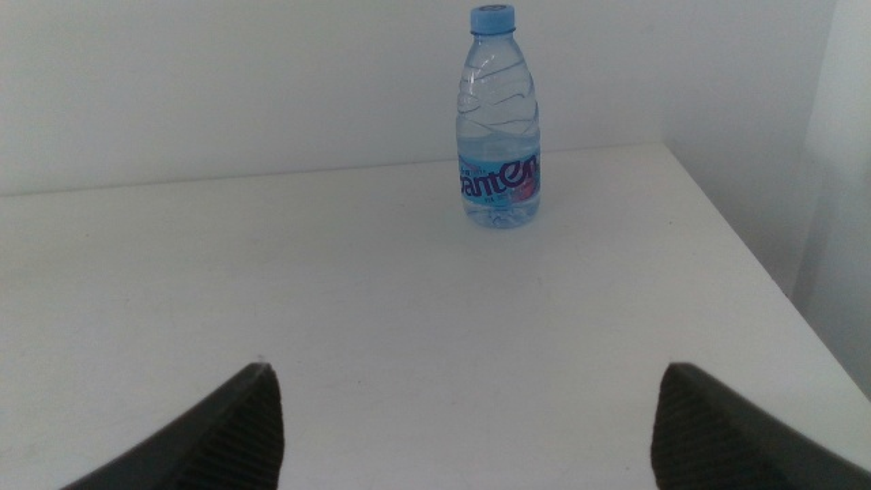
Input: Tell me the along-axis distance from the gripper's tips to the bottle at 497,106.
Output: 35.2 centimetres
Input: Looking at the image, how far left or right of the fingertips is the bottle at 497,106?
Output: right 3.7 centimetres
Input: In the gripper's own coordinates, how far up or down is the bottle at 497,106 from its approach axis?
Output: up 1.0 centimetres
